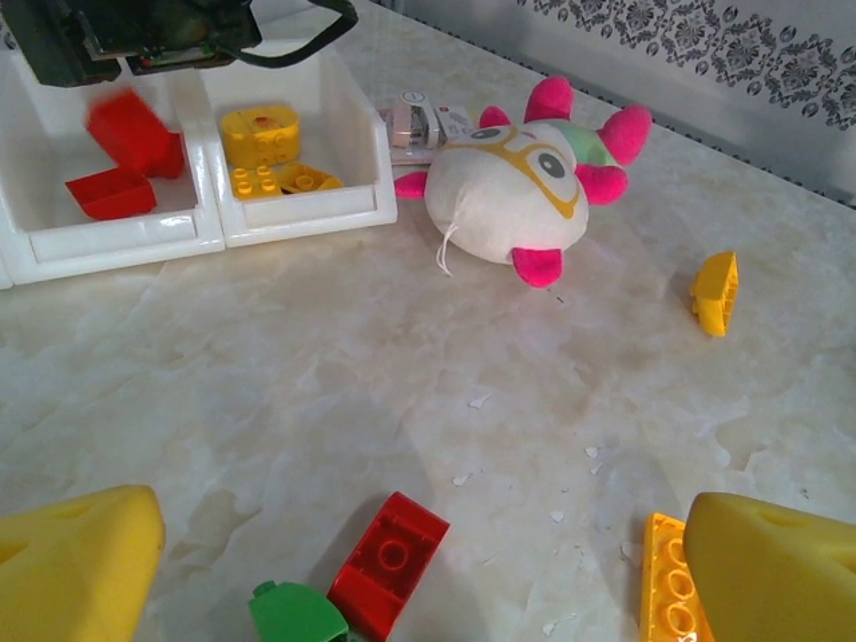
Q1. Suppose the gripper picks items starting from the bottom of the frame and working up. Which of the small orange plastic brick at pixel 673,614 or the orange lego at pixel 714,288 does it pick first? Return JSON.
A1. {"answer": "the small orange plastic brick"}

Q2. If the orange lego at pixel 714,288 were reflected across the gripper in the camera view, which side of the gripper would it end up on, left or right? Return JSON.
A2. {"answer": "left"}

Q3. If you spun the picture half a turn, which of the orange lego at pixel 714,288 or the small orange plastic brick at pixel 673,614 would sit lower in the frame? Return JSON.
A3. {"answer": "the orange lego"}

Q4. To get the orange lego at pixel 714,288 out of the picture by the shortest sideways route, do I slide it right or left? Return JSON.
A4. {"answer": "right"}

Q5. If a person described the small orange plastic brick at pixel 673,614 as being to the left of the red lego at pixel 376,582 here, did they make an error? Return JSON.
A5. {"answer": "yes"}

Q6. With a barrier placed midway between the small orange plastic brick at pixel 673,614 and the red lego at pixel 376,582, which side of it in the image, left or right, would the arm reach to grab the small orange plastic brick at pixel 673,614? Return JSON.
A6. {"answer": "right"}

